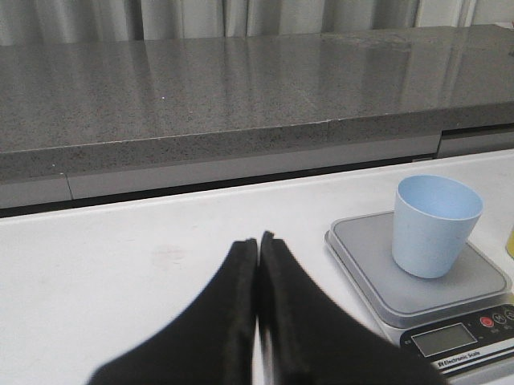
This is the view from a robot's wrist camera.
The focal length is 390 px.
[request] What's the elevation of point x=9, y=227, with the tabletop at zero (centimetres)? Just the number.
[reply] 0.0
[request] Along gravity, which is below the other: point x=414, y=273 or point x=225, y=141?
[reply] point x=414, y=273
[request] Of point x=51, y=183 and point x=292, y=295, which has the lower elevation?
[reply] point x=51, y=183
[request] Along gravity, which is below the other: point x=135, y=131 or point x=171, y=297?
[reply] point x=171, y=297
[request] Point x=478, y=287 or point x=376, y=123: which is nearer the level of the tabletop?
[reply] point x=478, y=287
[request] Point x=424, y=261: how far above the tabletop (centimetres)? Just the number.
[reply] 6.2
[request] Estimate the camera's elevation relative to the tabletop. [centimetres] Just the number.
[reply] 32.5
